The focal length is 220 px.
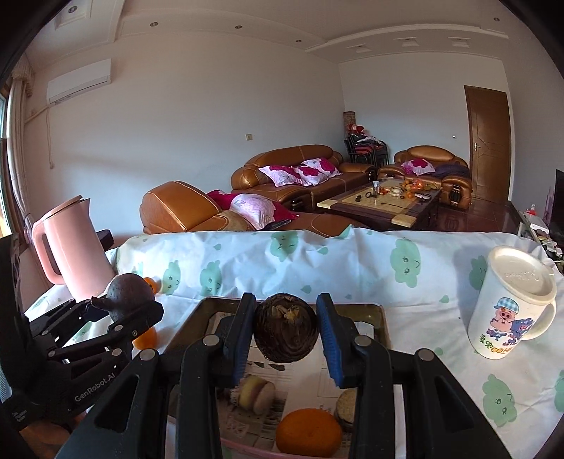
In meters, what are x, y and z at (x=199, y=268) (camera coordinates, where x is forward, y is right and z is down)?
(0.331, -0.138, 0.041)

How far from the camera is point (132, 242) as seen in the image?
40.3 centimetres

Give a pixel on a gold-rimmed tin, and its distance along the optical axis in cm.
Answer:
(381,320), 18.1 cm

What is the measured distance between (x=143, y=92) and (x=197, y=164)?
117.4 centimetres

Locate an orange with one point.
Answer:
(309, 436)

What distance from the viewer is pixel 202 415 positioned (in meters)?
0.042

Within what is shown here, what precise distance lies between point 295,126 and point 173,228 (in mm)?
2832

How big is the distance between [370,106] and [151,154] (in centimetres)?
402.2

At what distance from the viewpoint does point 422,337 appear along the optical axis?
188 mm

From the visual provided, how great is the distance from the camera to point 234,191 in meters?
2.637

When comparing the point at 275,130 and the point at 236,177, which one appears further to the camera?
the point at 275,130

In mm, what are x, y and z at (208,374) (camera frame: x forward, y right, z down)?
(60, -25, 44)

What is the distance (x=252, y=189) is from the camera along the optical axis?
239.7 centimetres

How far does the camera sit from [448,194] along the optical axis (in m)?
2.352

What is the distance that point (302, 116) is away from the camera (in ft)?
10.563

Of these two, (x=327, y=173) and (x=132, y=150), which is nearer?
(x=132, y=150)

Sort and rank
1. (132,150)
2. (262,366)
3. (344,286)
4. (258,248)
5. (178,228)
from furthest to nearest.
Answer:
(132,150) → (178,228) → (258,248) → (344,286) → (262,366)

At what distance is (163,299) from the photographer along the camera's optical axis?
315mm

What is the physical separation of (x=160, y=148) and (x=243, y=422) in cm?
256.6
